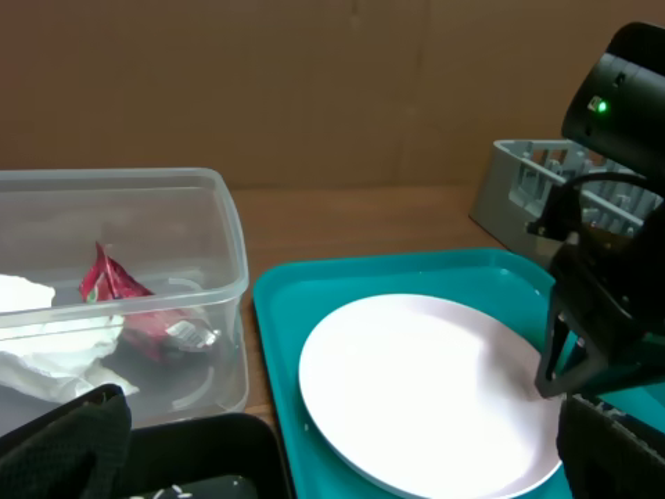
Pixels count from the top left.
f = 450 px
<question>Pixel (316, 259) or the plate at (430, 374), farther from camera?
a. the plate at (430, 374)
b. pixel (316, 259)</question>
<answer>b</answer>
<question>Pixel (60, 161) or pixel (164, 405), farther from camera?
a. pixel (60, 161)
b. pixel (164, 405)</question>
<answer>a</answer>
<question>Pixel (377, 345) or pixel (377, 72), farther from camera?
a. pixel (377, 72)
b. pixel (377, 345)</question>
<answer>a</answer>
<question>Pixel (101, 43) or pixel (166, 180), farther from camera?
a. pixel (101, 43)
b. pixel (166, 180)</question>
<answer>a</answer>
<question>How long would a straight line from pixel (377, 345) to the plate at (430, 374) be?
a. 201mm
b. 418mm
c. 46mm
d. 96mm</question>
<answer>c</answer>
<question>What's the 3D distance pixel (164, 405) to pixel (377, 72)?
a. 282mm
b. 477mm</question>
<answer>b</answer>
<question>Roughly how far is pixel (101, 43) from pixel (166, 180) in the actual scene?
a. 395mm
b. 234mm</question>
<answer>b</answer>
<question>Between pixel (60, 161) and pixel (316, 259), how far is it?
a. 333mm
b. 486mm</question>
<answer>a</answer>
